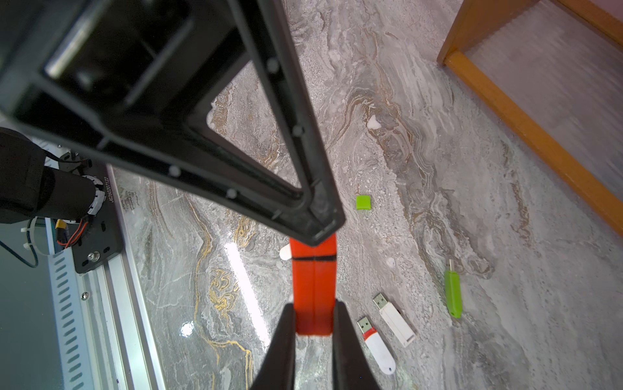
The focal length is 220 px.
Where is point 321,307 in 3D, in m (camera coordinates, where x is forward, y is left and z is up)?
(0.080, -0.004, -0.039)

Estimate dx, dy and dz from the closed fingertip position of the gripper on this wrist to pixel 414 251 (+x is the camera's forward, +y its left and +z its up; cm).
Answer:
(16.9, -12.4, -1.7)

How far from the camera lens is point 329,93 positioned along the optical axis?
1.096 feet

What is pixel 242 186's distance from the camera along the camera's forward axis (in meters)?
0.063

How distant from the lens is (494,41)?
0.314 meters

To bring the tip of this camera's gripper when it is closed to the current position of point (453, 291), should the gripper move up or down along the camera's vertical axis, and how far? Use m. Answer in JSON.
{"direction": "down", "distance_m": 0.049}

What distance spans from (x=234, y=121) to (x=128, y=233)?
22.3cm

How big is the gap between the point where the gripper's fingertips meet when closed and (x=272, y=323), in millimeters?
205

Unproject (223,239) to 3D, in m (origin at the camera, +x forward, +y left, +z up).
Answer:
(0.302, 0.122, -0.062)

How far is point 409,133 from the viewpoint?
0.301 metres

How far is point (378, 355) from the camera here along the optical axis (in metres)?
0.237

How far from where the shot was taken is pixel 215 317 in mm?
278

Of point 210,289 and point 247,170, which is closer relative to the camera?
point 247,170

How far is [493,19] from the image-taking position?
0.943 ft

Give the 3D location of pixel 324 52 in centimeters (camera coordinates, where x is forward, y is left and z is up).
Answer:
(35.3, -2.1, 20.9)

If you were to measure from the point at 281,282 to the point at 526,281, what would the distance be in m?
0.279

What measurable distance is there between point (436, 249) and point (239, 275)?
0.248m

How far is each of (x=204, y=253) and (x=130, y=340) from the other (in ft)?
0.451

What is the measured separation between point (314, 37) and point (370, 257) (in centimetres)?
33.5

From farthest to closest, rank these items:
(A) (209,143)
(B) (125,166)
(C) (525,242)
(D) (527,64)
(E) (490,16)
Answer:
(D) (527,64)
(E) (490,16)
(C) (525,242)
(A) (209,143)
(B) (125,166)

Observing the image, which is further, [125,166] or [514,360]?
[514,360]

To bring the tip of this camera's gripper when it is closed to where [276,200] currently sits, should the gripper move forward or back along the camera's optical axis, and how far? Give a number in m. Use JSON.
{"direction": "back", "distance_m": 0.028}

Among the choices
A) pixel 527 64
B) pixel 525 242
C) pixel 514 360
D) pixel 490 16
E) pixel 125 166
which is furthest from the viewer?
pixel 527 64

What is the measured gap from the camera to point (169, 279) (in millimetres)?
299

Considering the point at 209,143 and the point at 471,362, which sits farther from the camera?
the point at 471,362

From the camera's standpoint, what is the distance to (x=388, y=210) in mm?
280

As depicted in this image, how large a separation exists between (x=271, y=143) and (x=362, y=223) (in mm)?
171
